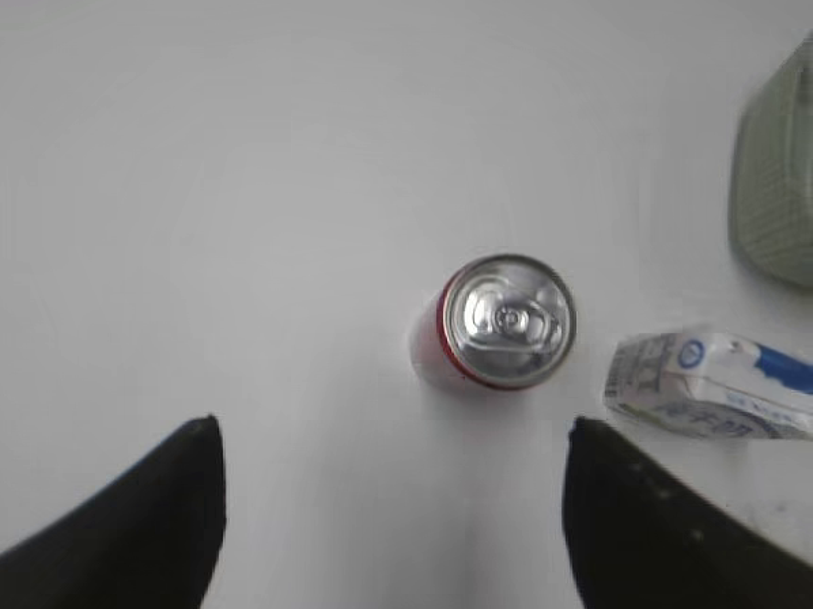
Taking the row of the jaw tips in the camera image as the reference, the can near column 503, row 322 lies above it.
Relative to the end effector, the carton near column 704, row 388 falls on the right.
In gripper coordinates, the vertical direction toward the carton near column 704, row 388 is down.
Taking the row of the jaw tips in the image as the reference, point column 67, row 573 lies below it.
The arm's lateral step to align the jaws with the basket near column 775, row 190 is 22 centimetres right.
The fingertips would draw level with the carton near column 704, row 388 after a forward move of 16 centimetres.
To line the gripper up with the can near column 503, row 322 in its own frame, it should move 4 centimetres right and 3 centimetres down.
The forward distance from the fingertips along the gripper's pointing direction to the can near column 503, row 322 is 14 centimetres.
